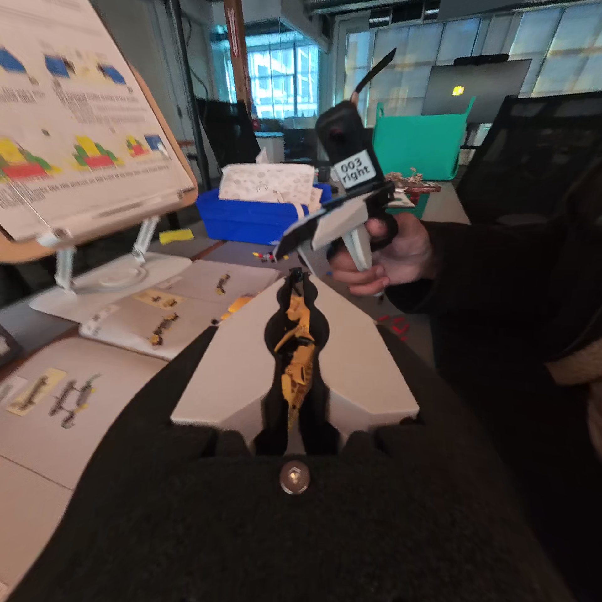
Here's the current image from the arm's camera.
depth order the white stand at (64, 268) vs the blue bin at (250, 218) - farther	The blue bin
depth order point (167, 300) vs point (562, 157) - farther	Point (562, 157)
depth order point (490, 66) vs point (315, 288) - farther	Point (490, 66)
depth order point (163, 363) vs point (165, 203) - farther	Point (165, 203)
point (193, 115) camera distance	67.0 cm
